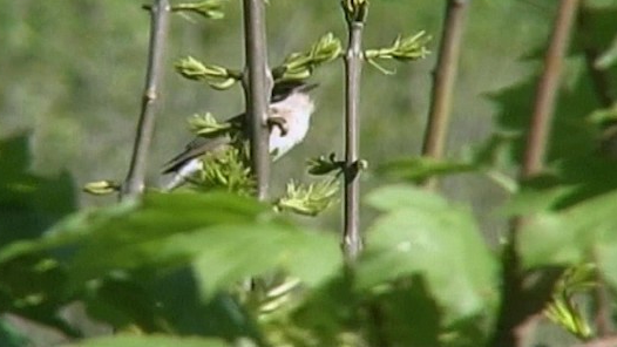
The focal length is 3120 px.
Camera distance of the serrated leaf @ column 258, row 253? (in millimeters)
1872 mm.
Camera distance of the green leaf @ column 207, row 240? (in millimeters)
1881 mm.
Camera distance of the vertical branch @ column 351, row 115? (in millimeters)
2443 mm.
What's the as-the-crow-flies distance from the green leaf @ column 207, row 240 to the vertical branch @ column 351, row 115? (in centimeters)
57.7 cm.
